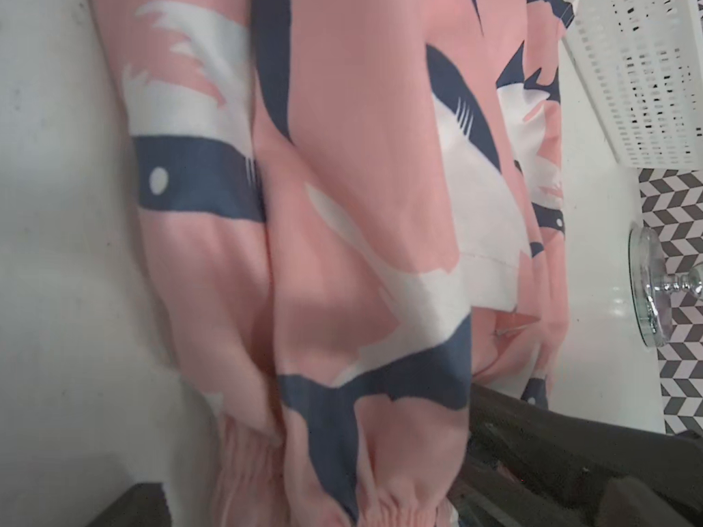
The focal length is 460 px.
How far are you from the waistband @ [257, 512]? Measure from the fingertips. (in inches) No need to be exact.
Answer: About 1 inch
